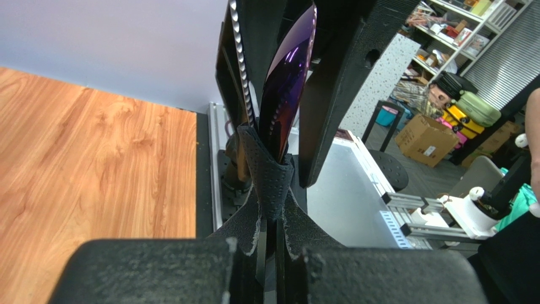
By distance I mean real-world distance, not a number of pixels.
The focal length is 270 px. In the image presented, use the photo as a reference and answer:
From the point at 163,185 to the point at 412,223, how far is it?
647 mm

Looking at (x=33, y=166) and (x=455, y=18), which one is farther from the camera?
(x=455, y=18)

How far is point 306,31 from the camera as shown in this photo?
3.57 inches

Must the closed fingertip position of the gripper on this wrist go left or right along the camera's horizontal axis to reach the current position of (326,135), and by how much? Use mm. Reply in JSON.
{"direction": "right", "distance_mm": 29}

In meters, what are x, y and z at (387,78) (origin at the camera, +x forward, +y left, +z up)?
(2.515, -1.045, 0.699)

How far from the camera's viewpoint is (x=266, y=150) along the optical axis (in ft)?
0.323

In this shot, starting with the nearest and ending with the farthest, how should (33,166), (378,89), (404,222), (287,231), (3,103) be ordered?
(287,231), (33,166), (3,103), (404,222), (378,89)

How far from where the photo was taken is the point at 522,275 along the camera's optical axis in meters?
0.732

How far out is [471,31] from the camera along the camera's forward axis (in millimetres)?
3624

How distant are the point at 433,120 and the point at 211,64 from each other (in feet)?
10.783

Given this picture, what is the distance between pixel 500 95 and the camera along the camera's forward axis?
3.515 metres

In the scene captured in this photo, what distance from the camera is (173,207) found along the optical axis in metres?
0.503

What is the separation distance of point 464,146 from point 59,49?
4.288 m

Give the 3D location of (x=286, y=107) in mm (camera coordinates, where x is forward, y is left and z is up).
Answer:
(93, -4, 16)

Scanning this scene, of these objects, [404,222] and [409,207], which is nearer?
[404,222]

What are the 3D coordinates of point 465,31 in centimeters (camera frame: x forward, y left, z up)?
(367.0, -260.5, 166.8)

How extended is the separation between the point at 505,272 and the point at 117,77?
46.33 inches

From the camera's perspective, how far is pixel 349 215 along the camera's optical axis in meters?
0.693

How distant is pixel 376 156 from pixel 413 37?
372.2cm

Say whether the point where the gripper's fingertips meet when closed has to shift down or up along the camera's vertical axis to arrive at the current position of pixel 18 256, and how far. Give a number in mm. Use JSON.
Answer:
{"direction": "down", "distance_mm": 113}

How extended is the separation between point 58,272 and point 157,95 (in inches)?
19.22

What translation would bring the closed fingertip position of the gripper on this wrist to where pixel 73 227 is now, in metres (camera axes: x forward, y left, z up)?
(0.255, 0.299, -0.090)

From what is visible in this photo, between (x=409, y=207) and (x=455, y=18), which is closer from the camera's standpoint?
(x=409, y=207)

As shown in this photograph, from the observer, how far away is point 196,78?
0.727 meters

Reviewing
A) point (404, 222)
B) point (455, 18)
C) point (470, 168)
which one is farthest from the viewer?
point (455, 18)

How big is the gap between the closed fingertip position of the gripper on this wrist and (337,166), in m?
0.718

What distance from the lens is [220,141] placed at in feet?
2.297
